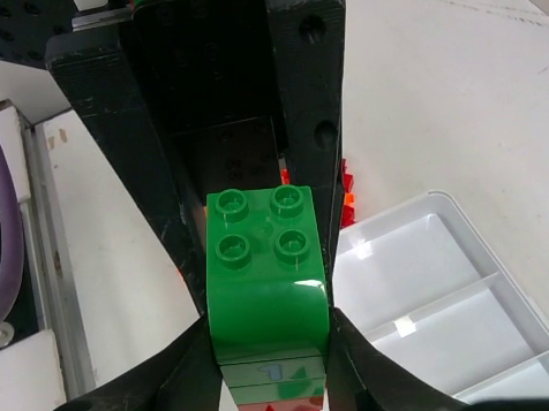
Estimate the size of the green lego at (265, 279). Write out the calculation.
Real size ≈ 5.2 cm
Edges: (256, 190), (273, 359)
Size in pixels = √((273 − 256)² + (359 − 190)²) = 170 px
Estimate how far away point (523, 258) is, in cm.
45.7
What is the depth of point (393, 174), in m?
0.528
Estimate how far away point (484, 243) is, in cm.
42.5
